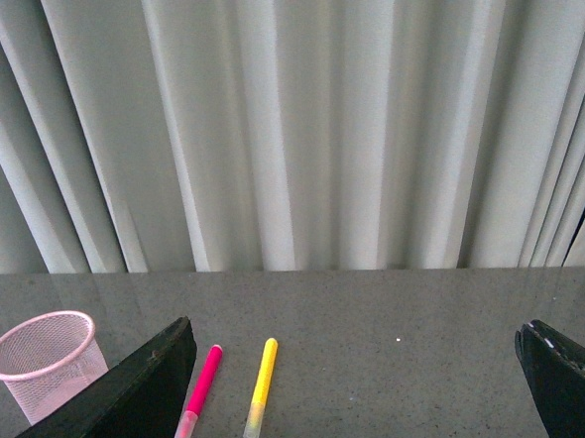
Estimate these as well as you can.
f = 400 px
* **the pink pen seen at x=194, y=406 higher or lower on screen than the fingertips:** Lower.
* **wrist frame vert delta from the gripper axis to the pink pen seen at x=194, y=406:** Down by 28.3 cm.
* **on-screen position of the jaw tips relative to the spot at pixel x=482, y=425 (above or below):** Above.
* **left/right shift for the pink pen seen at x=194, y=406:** Left by 13.7 cm.
